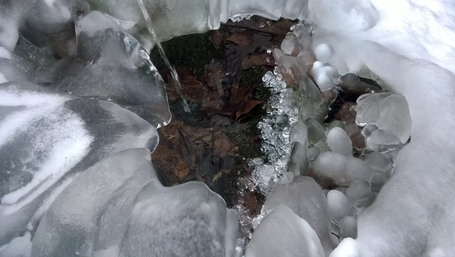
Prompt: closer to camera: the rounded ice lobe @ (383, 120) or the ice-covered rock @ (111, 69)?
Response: rounded ice lobe

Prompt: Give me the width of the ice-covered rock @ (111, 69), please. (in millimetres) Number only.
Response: 264

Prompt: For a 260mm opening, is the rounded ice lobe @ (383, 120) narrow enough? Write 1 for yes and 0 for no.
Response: 1

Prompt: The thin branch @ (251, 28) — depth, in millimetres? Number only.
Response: 866

